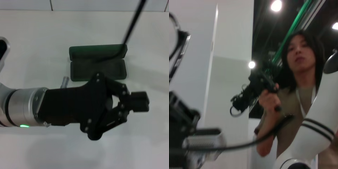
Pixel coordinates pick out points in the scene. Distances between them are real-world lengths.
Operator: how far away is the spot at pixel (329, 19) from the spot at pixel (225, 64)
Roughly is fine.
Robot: 2.0m or so.
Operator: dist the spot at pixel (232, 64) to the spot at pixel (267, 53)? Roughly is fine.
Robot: That's roughly 3.0m.
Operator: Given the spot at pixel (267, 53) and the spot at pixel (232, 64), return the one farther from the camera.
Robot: It's the spot at pixel (267, 53).
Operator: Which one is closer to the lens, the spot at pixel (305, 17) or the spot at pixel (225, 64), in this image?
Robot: The spot at pixel (225, 64) is nearer the lens.
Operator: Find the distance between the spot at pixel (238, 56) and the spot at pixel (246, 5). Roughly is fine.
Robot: About 0.6m, straight-line.
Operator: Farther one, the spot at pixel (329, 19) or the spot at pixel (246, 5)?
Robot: The spot at pixel (329, 19) is the farther one.
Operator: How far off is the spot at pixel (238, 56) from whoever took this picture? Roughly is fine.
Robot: 2.0m or so.
